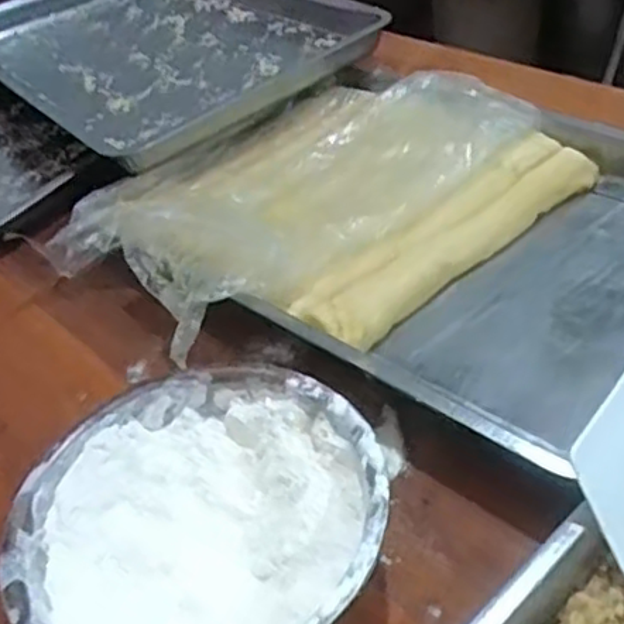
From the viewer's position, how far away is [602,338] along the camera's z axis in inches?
25.61

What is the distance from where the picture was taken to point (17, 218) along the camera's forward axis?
0.899 m

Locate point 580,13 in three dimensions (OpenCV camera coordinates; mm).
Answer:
(732, -812, 2227)

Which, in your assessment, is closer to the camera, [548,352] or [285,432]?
[285,432]

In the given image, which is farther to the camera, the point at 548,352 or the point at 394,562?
the point at 548,352

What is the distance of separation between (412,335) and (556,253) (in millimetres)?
167

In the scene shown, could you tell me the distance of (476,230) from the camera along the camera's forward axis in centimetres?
75.5

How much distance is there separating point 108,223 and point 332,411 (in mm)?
356

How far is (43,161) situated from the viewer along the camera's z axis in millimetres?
1095

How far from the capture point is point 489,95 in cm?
85.6

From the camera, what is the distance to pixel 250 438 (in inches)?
22.73

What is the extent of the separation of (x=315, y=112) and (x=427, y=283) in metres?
0.324

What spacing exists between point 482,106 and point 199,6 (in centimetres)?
56.3

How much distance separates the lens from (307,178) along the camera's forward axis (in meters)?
0.820

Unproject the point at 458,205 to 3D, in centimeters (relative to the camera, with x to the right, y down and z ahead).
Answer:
(13.5, -9.9, 76.2)

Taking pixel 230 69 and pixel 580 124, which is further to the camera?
pixel 230 69

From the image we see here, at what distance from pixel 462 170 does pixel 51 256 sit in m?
0.416

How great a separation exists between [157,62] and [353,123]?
0.335 meters

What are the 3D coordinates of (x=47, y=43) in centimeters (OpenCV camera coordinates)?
(-37.2, -37.8, 114.8)

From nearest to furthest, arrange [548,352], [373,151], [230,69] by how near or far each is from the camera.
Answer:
[548,352] → [373,151] → [230,69]

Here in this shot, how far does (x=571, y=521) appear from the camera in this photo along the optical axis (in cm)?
48.2

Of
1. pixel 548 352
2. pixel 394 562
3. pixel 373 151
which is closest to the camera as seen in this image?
pixel 394 562

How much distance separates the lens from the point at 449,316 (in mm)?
684
